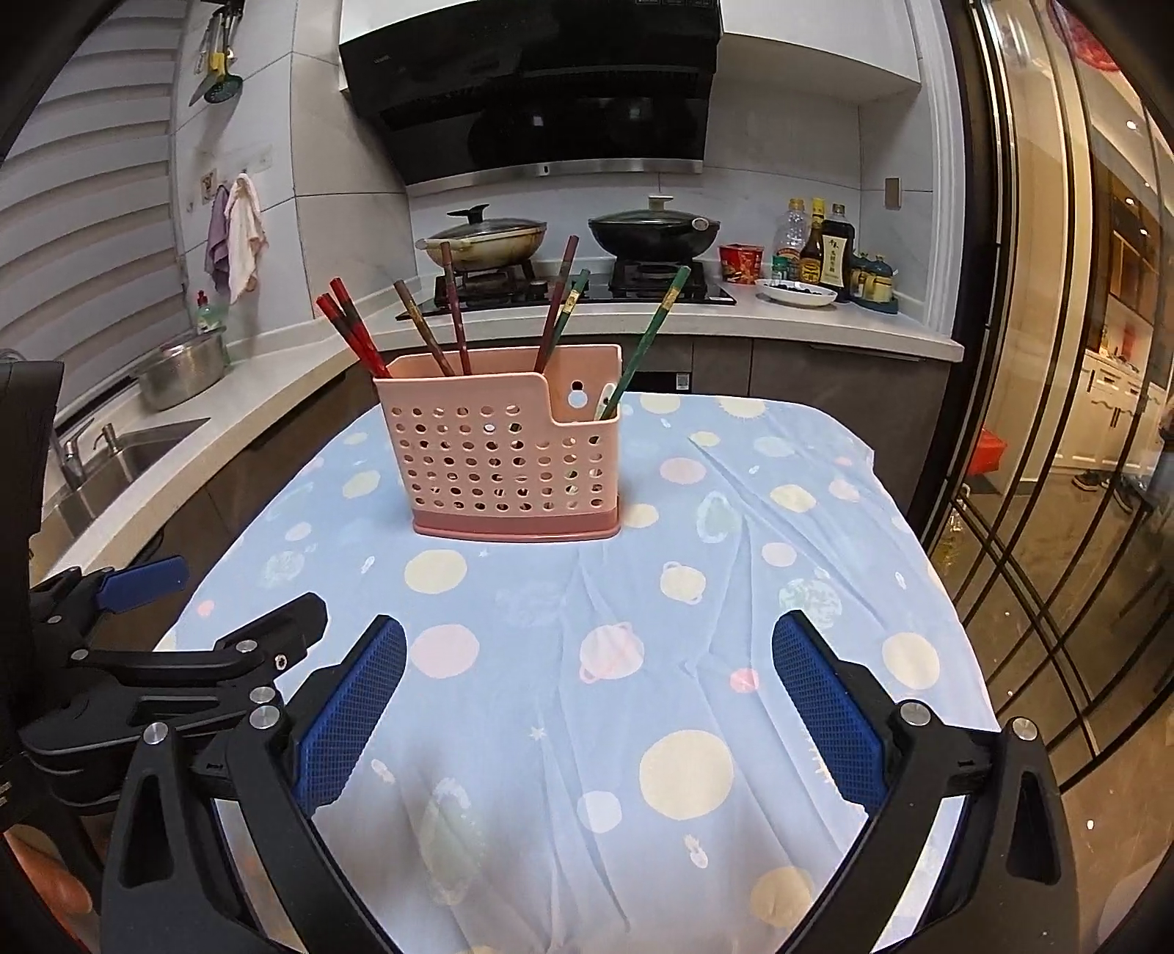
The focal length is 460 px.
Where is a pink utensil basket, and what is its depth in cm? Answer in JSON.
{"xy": [503, 452], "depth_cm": 33.4}
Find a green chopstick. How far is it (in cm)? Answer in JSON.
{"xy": [642, 346], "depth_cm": 33.4}
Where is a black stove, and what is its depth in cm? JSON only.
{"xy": [511, 286], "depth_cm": 105.0}
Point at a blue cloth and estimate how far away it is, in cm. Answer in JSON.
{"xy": [588, 763], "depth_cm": 22.0}
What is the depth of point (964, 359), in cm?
75.4
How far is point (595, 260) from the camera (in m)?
1.263
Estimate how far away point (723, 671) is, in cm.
26.4
